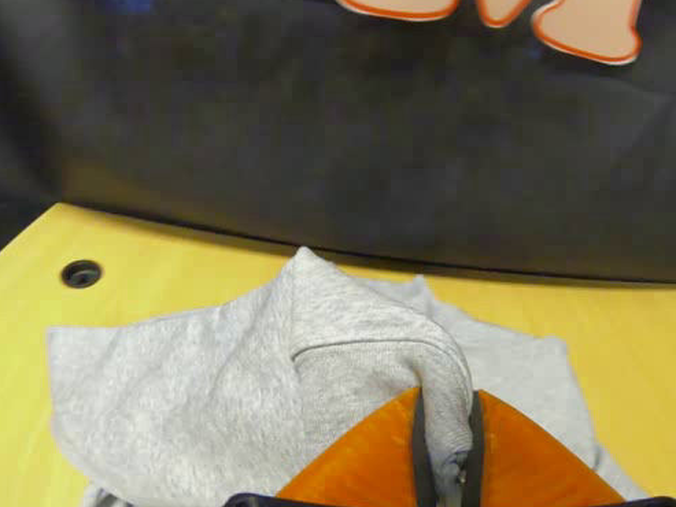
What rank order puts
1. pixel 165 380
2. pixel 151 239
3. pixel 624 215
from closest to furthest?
1. pixel 165 380
2. pixel 624 215
3. pixel 151 239

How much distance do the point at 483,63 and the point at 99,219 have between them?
521mm

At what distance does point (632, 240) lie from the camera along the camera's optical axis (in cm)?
46.5

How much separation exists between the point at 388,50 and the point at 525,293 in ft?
1.207

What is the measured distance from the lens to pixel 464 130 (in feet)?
1.313

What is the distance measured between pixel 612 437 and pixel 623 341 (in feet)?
0.572

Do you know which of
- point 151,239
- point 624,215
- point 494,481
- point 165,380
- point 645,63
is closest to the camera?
point 494,481

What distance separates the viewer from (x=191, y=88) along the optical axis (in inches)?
15.78

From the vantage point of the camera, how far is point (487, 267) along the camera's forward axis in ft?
1.698

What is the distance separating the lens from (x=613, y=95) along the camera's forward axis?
14.09 inches

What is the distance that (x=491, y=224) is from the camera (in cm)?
47.2

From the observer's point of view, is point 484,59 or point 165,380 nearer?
point 165,380

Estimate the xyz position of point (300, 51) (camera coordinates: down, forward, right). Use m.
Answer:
(-0.206, 0.364, -0.044)

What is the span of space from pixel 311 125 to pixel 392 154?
88mm

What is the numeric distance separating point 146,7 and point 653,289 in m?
0.778

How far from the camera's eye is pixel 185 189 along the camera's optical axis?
0.485 m

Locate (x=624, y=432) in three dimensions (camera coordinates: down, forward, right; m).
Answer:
(0.207, 0.323, 0.256)

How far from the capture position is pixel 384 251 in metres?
0.506

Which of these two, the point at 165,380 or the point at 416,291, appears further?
the point at 416,291

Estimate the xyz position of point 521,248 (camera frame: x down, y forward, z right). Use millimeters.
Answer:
(-4, 492, 218)

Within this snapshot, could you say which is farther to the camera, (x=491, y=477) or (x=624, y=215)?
(x=624, y=215)

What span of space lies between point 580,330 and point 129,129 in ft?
1.933

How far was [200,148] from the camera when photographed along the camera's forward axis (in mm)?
446
